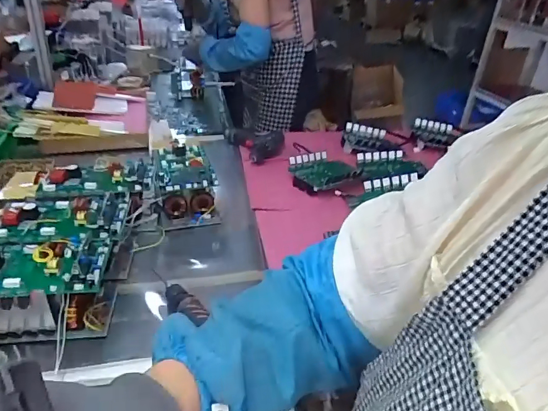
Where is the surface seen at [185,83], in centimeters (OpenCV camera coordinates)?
(-38.8, -53.3, 184.2)

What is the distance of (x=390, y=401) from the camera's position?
0.245 m

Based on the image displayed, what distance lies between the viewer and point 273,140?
127.4 cm

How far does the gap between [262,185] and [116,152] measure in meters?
0.484

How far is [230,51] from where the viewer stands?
1.631 meters

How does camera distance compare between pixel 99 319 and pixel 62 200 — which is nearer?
pixel 99 319

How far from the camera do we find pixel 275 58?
1626 millimetres

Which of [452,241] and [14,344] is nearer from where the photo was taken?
[452,241]

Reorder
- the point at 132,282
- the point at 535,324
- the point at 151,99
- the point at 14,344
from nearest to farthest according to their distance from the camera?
the point at 535,324, the point at 14,344, the point at 132,282, the point at 151,99

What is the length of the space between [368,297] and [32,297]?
0.532 m

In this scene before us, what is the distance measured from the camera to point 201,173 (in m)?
0.903

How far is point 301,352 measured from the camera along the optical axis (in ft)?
1.053

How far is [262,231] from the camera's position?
994mm

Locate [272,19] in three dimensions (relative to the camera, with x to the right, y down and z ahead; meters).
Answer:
(-0.008, -0.693, 1.587)

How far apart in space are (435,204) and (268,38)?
1424 mm

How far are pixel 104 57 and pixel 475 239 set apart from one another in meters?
2.298

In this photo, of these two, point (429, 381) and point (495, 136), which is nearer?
point (429, 381)

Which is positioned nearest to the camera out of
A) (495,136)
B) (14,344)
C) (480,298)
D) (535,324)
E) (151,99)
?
(535,324)

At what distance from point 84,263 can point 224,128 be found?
800mm

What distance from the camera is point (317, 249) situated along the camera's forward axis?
0.378 m

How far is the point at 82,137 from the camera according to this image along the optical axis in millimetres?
1217

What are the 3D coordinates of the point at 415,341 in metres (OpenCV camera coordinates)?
(0.081, 0.078, 0.247)

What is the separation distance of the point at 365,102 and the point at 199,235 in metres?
2.128
